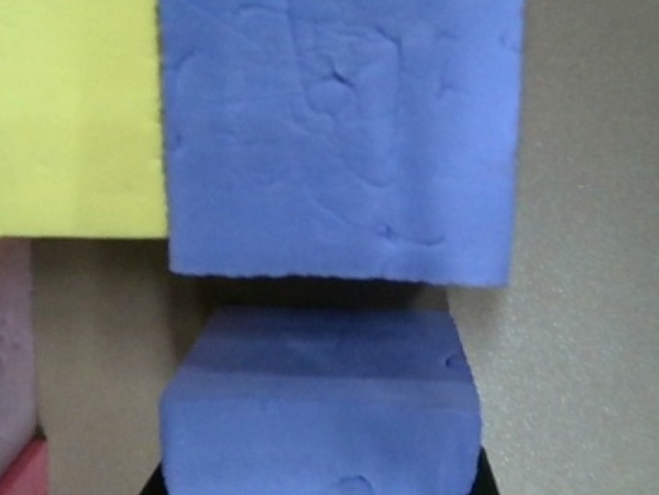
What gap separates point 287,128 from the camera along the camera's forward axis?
11.8 centimetres

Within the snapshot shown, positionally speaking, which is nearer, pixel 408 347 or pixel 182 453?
pixel 182 453

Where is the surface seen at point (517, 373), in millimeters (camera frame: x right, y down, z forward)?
(49, 33, 187)

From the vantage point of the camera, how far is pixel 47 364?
0.194 metres

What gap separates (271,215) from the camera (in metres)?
0.121

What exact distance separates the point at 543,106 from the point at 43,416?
153 millimetres

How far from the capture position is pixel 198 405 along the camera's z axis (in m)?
0.127

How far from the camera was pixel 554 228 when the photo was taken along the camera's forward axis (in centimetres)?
17.9

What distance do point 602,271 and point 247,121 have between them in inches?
4.24

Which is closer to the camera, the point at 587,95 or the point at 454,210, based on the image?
the point at 454,210

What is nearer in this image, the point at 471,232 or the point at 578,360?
the point at 471,232

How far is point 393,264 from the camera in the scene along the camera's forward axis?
12.2cm

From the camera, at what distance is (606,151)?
0.174m

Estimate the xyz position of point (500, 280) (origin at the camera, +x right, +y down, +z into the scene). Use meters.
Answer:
(0.030, 0.006, 0.122)

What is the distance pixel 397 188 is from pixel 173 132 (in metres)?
0.038

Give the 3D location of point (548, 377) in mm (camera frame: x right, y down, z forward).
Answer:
(58, 34, 187)

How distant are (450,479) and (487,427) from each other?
0.067 metres

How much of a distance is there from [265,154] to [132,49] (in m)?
0.027

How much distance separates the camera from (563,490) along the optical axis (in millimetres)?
193

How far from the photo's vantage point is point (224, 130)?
11.8 cm

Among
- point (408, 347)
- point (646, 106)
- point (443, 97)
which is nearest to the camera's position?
point (443, 97)

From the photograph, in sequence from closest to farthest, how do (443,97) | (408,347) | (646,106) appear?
(443,97)
(408,347)
(646,106)
